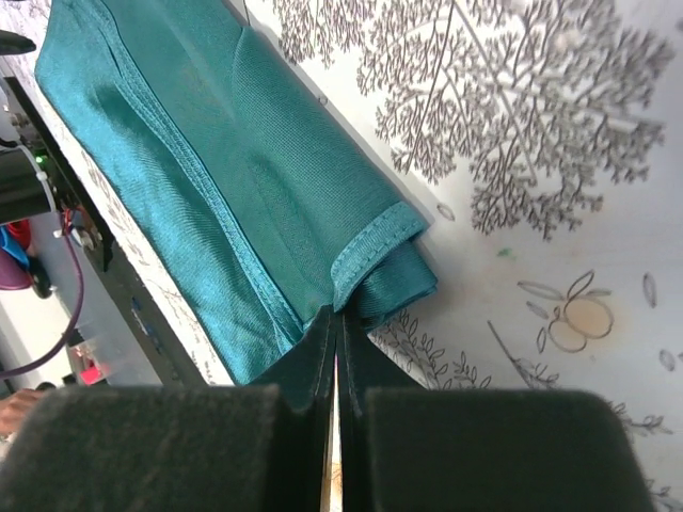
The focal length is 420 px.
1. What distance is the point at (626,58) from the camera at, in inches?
About 2.8 inches from the camera.
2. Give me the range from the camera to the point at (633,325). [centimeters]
8.7 centimeters or so.
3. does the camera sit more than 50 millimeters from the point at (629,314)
yes
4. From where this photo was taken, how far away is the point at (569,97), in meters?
Somewhere near 0.080 meters.
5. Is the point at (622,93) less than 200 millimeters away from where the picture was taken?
yes
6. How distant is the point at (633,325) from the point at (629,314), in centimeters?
Close to 0.3 centimeters.
